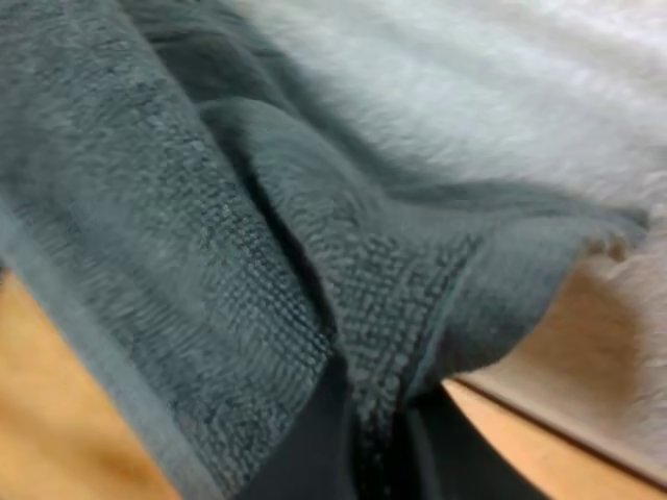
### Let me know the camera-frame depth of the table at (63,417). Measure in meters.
approximately 0.404 m

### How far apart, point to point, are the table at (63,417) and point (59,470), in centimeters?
approximately 3.5 cm

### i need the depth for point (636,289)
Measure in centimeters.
approximately 30.2 cm

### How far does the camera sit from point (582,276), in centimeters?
approximately 30.7 cm

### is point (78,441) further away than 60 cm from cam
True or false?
false

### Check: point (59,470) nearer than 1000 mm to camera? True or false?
true

